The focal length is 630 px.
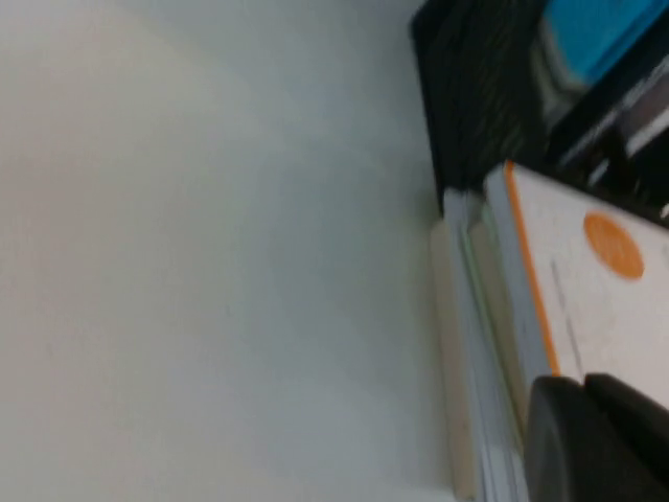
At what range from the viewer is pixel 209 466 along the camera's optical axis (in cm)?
27.1

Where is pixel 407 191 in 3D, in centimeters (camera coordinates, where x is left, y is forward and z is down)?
(-5.4, 44.3, -4.8)

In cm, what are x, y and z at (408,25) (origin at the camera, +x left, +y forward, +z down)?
(-6.9, 56.7, -20.9)

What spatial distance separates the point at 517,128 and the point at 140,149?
23.2 cm

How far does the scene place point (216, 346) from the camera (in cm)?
30.2

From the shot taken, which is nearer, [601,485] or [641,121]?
[601,485]

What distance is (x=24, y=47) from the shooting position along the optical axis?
337mm

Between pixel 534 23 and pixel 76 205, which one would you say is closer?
pixel 76 205

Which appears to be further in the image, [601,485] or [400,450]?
[400,450]

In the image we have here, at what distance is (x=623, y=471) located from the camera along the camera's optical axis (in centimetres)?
7.9

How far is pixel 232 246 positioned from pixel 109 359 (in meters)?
0.093

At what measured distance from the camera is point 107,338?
276 mm

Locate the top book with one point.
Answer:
(597, 282)

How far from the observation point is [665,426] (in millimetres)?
90

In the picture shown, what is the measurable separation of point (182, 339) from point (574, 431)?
9.05 inches

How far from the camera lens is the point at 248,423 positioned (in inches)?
11.42

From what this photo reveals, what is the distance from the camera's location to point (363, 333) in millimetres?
355
